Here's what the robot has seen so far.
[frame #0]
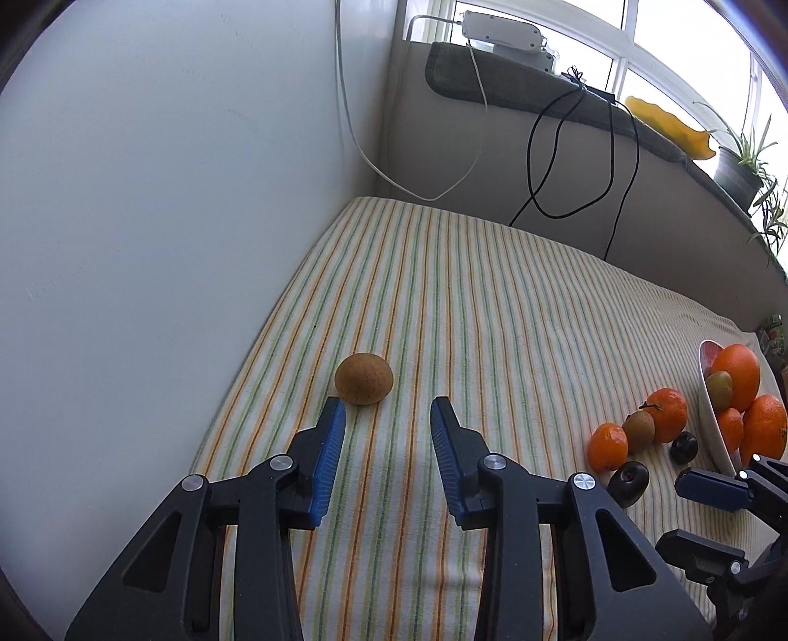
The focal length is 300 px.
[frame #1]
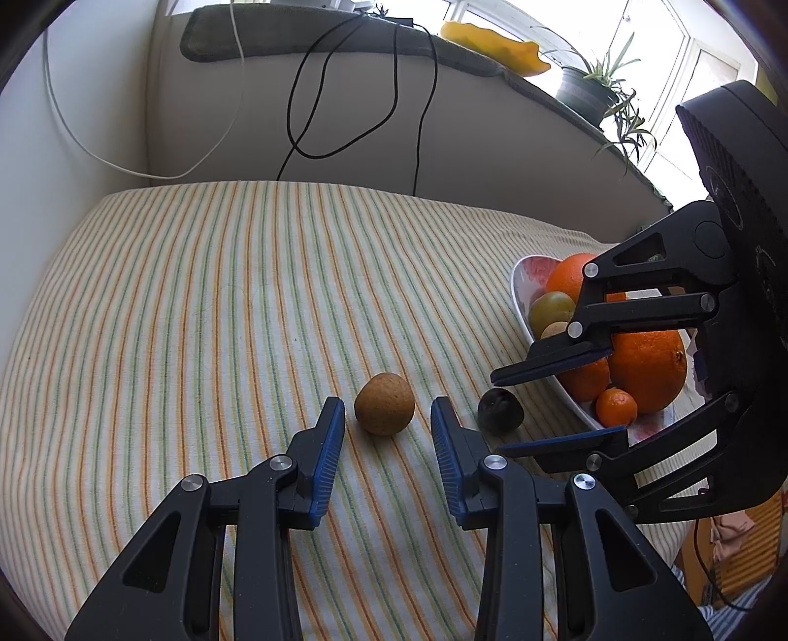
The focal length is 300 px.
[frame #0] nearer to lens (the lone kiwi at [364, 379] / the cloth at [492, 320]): The lone kiwi.
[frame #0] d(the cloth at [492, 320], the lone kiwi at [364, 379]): 103 mm.
